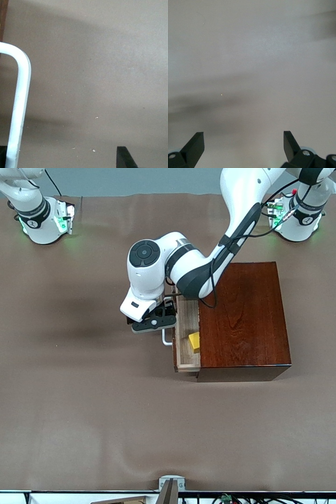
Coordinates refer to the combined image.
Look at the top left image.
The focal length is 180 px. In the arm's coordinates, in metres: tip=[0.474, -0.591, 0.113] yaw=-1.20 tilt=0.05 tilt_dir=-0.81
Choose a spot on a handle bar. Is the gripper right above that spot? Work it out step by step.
Handle bar: pixel (18, 109)
Spot straight below the gripper: (64, 121)
Gap right in the image ≈ -0.028 m
Gap up in the image ≈ 0.050 m
Image right, in the arm's axes = (cos(yaw), sin(yaw)) = (cos(-1.20), sin(-1.20)) = (0.362, -0.932)
Image up, in the arm's axes = (-sin(yaw), cos(yaw)) = (0.932, 0.362)
Move = gap right * image right + gap up * image up = -0.028 * (0.362, -0.932) + 0.050 * (0.932, 0.362) = (0.036, 0.044) m
Goal = tip + move = (0.474, -0.591) + (0.036, 0.044) = (0.510, -0.547) m
Distance to move = sqrt(0.036^2 + 0.044^2) = 0.057 m
Lined up (within 0.02 m)? 0.057 >= 0.02, so no
